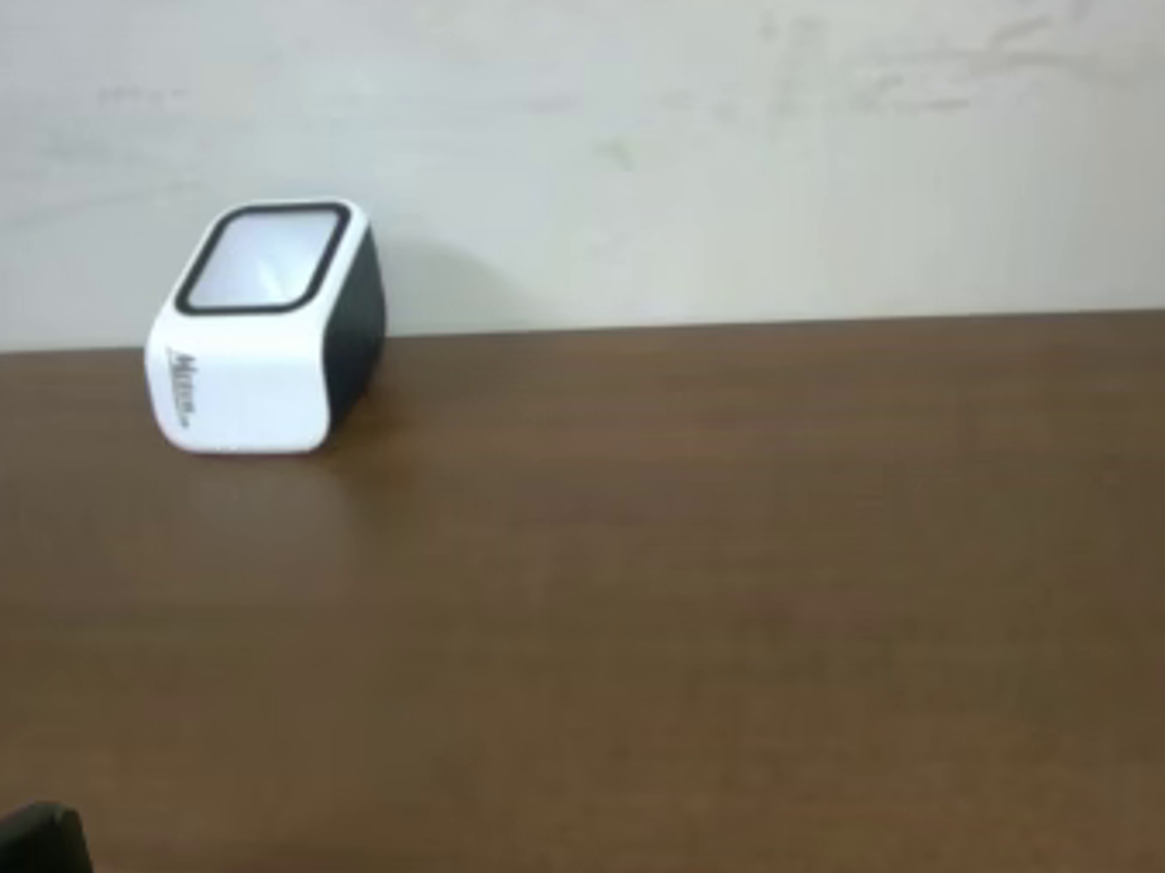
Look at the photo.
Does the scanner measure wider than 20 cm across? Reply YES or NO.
NO.
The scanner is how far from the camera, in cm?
51.7 cm.
